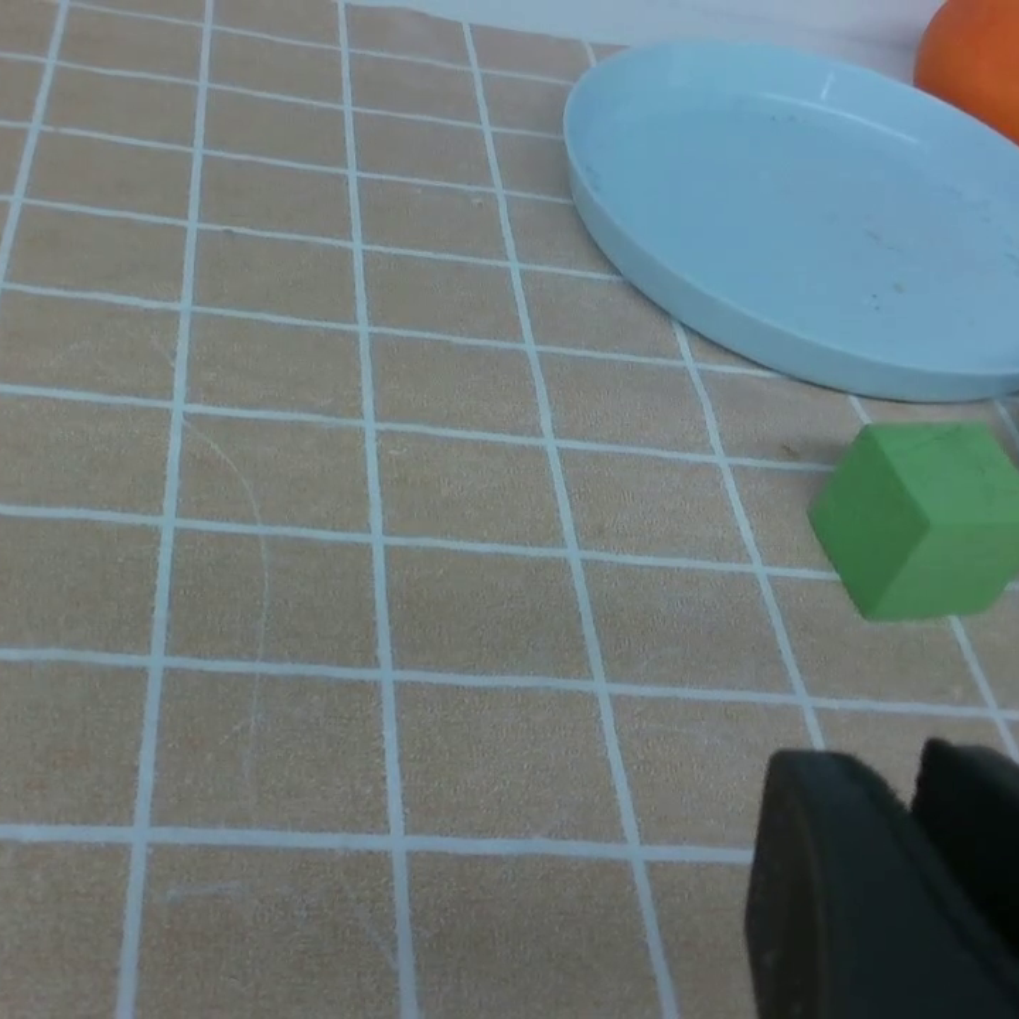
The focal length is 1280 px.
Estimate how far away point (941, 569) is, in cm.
29.4
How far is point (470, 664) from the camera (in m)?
0.269
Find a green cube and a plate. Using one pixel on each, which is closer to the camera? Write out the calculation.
Green cube: at (930, 521), depth ≈ 28.2 cm
Plate: at (830, 221), depth ≈ 42.5 cm
Depths: 28.2 < 42.5
Closer: green cube
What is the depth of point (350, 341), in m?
0.334
